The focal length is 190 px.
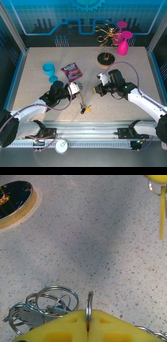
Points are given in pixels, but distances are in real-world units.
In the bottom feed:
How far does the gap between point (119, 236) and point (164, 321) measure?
0.143 meters

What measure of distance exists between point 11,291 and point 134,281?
7.36 inches

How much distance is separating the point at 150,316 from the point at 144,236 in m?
0.126

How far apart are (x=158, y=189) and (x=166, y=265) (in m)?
0.169

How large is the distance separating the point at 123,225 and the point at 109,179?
0.147m

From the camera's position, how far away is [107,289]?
0.261 m

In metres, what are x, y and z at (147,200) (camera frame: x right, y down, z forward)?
(0.115, -0.103, 0.341)

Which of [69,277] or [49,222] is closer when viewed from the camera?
[69,277]

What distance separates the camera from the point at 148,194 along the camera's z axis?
0.351m

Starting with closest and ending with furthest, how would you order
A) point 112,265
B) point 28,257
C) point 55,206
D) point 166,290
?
point 166,290, point 112,265, point 28,257, point 55,206

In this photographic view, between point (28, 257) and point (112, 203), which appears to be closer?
point (28, 257)

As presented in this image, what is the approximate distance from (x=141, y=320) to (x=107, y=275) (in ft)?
0.247

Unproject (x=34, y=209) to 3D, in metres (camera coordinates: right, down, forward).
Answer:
(-0.108, -0.109, 0.425)

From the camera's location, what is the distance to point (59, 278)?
295 mm

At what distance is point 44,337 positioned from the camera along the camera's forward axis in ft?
0.232

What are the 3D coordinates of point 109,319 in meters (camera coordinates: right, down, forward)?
(0.011, 0.025, 0.082)

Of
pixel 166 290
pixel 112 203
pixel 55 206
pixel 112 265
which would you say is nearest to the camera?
pixel 166 290

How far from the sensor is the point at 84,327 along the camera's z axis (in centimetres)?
7.5

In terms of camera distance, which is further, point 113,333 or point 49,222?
point 49,222

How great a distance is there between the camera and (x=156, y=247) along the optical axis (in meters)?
0.279

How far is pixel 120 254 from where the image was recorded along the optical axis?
0.948ft

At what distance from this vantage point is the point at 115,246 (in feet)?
0.989

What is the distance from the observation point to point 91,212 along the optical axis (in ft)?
1.199
